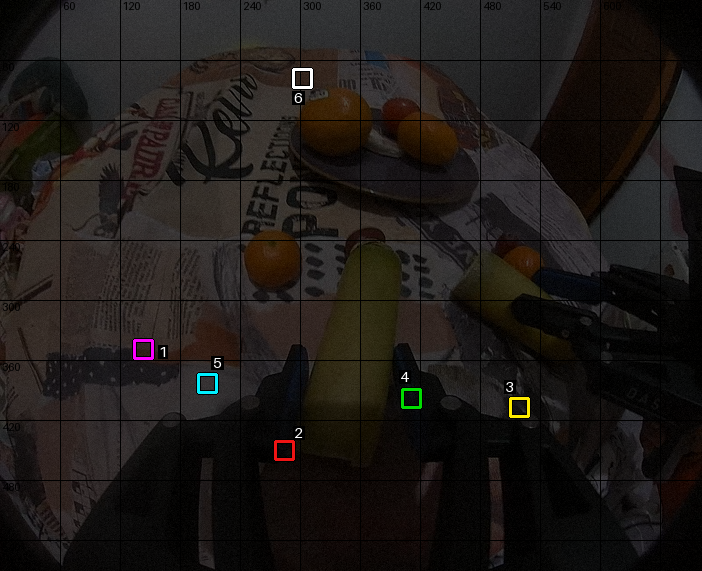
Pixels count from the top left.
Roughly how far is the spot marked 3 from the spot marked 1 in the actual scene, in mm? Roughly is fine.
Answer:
214
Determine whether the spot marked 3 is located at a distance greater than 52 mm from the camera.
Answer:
Yes.
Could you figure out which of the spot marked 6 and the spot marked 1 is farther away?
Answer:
spot marked 6
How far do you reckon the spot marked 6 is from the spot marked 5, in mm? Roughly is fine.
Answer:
489
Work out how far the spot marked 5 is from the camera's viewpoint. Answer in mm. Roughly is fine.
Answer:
107
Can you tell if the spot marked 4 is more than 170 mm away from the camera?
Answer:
No.
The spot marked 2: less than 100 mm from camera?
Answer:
Yes.
